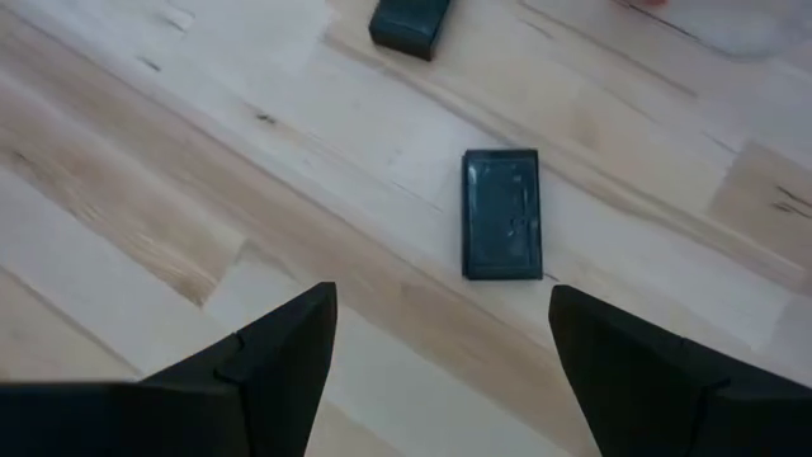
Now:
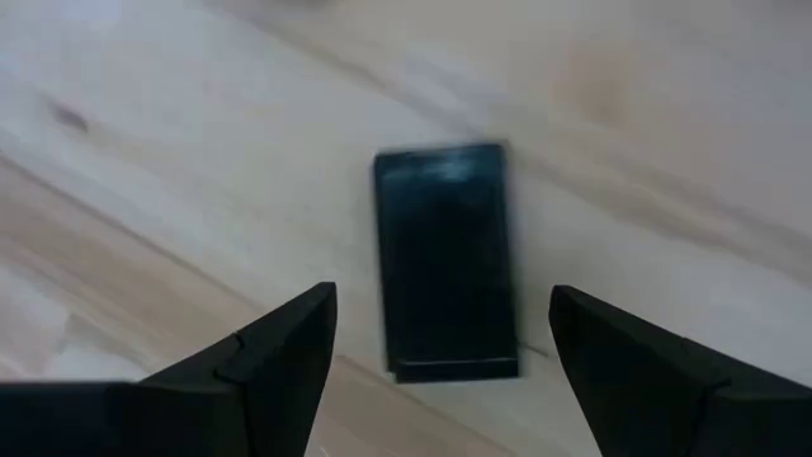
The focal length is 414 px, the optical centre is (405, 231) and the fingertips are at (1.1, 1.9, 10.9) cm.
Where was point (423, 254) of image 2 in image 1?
[489, 207]
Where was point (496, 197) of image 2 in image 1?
[533, 179]
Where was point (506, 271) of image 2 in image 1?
[538, 219]
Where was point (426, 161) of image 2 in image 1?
[494, 157]
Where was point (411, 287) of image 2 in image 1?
[482, 225]
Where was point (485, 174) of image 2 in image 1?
[527, 166]
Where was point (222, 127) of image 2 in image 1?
[361, 130]
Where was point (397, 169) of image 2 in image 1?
[477, 159]
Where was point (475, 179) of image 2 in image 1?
[521, 169]
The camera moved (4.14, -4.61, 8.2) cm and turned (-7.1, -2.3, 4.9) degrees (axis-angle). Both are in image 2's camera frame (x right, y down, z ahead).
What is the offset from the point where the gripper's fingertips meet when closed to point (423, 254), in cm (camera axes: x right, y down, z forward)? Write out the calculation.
Same point in image 1: (489, 207)
Lens distortion: small
With the camera's turn undone = (489, 207) rotated by (7.1, 2.3, -4.9) degrees = (503, 146)
Parallax in y = 146 - 254 = -108 px
Pixels from centre = 146 - 231 = -85 px
Depth = (focal length * move down - pixels from centre * move ahead) / parallax = (414 * (-4.61) - (-85) * 8.2) / (-108) = (-1908.54 - (-697)) / (-108) = -1211.54 / (-108) = 11.2 cm
Right of the camera = (x - centre x) * depth / focal length = (423 - 405) * 11.2 / 414 = 0.5 cm
Down from the camera = (y - centre y) * depth / focal length = (254 - 231) * 11.2 / 414 = 0.6 cm
From the fingertips = (right, down, depth) - fingertips = (0.5, 0.6, 11.2) - (1.1, 1.9, 10.9) = (-0.6, -1.3, 0.3) cm
Between the fingers? maybe
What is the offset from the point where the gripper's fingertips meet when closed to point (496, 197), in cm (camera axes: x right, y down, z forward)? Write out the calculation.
Same point in image 1: (533, 179)
Lens distortion: small
With the camera's turn undone = (533, 179) rotated by (7.1, 2.3, -4.9) degrees = (548, 113)
Parallax in y = 113 - 197 = -84 px
Pixels from centre = 113 - 231 = -118 px
Depth = (focal length * move down - pixels from centre * move ahead) / parallax = (414 * (-4.61) - (-118) * 8.2) / (-84) = (-1908.54 - (-967.6)) / (-84) = -940.94 / (-84) = 11.2 cm
Right of the camera = (x - centre x) * depth / focal length = (496 - 405) * 11.2 / 414 = 2.5 cm
Down from the camera = (y - centre y) * depth / focal length = (197 - 231) * 11.2 / 414 = -0.9 cm
From the fingertips = (right, down, depth) - fingertips = (2.5, -0.9, 11.2) - (1.1, 1.9, 10.9) = (1.4, -2.8, 0.3) cm
Between the fingers? no
